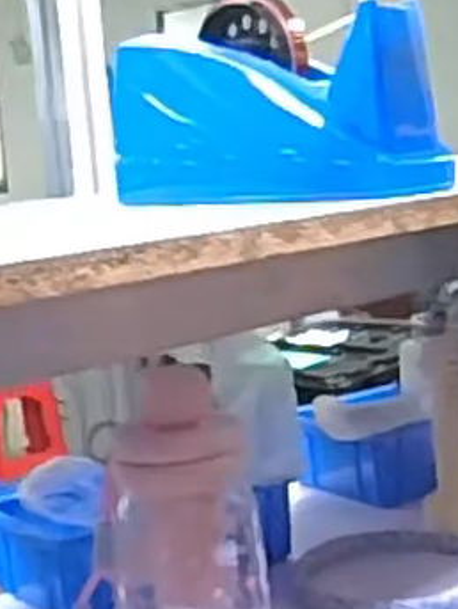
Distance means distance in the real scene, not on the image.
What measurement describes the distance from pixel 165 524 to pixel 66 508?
223 millimetres

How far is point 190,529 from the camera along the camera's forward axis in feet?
1.88

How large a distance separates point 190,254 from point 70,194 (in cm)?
45.9

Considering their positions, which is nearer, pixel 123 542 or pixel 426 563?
pixel 123 542

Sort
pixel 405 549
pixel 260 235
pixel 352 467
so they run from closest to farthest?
pixel 260 235 → pixel 405 549 → pixel 352 467

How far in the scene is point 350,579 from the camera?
35.39 inches

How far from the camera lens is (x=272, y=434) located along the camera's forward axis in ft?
2.64

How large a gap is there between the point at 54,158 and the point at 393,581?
41.4 centimetres

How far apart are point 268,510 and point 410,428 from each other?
0.15 metres

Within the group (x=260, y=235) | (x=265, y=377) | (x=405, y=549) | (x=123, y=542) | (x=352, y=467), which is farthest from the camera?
(x=352, y=467)

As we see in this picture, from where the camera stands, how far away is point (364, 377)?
1.21m

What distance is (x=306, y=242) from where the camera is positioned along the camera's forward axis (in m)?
0.52

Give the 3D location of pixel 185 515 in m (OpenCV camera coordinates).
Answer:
(-0.021, 0.104, 0.573)

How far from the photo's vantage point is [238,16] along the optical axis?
0.68 metres

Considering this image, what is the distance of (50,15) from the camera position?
890 millimetres

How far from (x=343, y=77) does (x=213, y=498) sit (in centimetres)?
22.6

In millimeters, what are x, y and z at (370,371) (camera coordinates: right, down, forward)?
(147, 70, 1222)

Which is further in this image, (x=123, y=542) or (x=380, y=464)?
(x=380, y=464)

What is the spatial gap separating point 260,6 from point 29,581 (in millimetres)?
413

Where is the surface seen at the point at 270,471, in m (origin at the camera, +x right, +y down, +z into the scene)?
(0.029, 0.116, 0.816)

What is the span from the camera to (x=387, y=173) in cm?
60.5

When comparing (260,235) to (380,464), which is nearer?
(260,235)

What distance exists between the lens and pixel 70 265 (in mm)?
433
